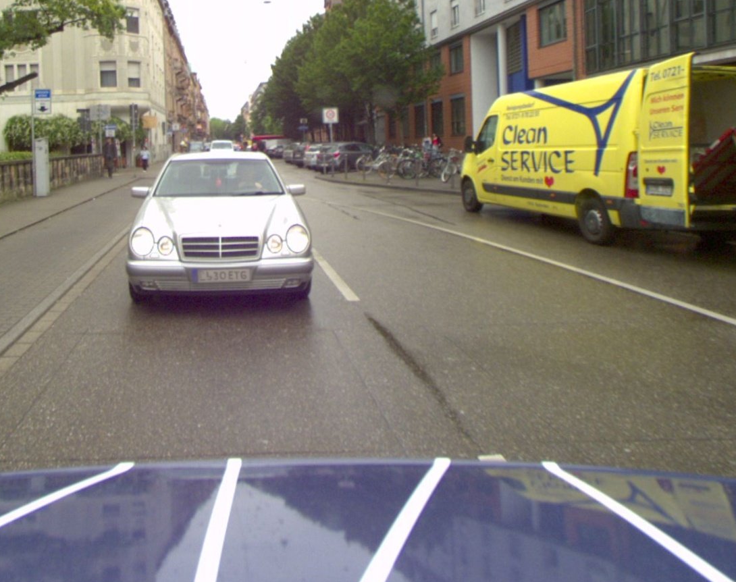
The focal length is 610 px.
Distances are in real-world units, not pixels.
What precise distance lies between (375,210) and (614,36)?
12871 mm

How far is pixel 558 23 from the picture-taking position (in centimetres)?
2850

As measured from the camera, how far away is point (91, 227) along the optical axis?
11366 mm

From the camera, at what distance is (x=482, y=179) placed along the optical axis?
13.0 m

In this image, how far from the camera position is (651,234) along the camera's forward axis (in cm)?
889

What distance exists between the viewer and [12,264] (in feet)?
26.4

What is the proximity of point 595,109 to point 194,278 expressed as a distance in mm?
6738

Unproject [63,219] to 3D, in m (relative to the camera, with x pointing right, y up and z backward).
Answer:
(-6.83, 1.46, -12.78)

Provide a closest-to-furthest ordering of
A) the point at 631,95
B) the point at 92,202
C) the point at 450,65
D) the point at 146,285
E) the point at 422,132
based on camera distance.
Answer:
the point at 146,285 < the point at 631,95 < the point at 92,202 < the point at 450,65 < the point at 422,132

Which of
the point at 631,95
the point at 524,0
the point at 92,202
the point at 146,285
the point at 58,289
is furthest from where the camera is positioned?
the point at 524,0

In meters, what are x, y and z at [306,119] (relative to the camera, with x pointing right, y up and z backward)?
(-5.97, 16.11, -57.31)

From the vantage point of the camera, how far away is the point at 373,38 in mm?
33830

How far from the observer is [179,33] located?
70305 mm

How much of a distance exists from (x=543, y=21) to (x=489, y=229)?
19.7 meters

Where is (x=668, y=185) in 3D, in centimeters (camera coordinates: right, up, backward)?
(342, 132, -808)

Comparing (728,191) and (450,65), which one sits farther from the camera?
(450,65)

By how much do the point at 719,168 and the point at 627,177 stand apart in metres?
0.98

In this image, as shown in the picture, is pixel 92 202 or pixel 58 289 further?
pixel 92 202

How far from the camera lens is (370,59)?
33.9m

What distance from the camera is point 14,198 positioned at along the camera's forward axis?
14982mm

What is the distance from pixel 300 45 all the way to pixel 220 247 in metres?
56.4

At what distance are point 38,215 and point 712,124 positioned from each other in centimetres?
1284

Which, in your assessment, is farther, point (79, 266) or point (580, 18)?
point (580, 18)
